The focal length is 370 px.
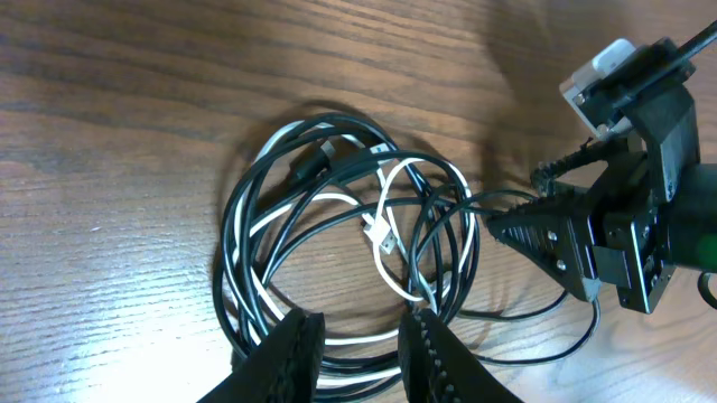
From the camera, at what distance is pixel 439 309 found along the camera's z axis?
0.811 ft

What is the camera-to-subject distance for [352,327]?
0.743 ft

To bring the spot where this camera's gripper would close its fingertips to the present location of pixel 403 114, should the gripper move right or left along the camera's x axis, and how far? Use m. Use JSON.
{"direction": "right", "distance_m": 0.028}

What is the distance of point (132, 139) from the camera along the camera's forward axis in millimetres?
159

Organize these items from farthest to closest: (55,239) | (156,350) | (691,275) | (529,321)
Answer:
(691,275) → (529,321) → (156,350) → (55,239)

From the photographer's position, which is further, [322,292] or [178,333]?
[322,292]

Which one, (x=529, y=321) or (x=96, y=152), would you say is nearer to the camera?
(x=96, y=152)

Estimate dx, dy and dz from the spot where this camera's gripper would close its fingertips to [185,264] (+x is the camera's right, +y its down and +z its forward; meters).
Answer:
(-0.084, -0.003, 0.080)

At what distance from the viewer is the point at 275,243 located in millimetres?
190

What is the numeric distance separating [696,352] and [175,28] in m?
0.748

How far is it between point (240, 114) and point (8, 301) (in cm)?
12.2

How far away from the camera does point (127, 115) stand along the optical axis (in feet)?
0.517

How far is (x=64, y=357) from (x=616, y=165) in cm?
29.2

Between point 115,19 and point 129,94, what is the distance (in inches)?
1.22

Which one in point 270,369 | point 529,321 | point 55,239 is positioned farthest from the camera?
point 529,321

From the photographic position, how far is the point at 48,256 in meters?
0.149

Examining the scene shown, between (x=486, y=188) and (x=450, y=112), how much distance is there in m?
0.066

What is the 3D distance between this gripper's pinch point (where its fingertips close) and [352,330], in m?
0.140

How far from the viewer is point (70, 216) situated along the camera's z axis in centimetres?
15.1

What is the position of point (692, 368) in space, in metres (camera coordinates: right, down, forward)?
(0.490, 0.247, 0.533)

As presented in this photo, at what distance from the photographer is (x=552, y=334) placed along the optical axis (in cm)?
33.9

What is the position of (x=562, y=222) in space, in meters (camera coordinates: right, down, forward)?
(0.109, 0.011, 0.196)

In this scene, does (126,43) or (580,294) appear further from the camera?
(580,294)

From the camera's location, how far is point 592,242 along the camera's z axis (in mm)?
190

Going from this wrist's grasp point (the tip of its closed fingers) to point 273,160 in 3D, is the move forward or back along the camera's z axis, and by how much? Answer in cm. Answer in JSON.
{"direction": "forward", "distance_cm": 8.4}

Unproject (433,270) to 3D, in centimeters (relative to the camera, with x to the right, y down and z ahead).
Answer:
(5.0, 4.8, 25.5)

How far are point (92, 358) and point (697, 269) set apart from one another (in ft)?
0.966
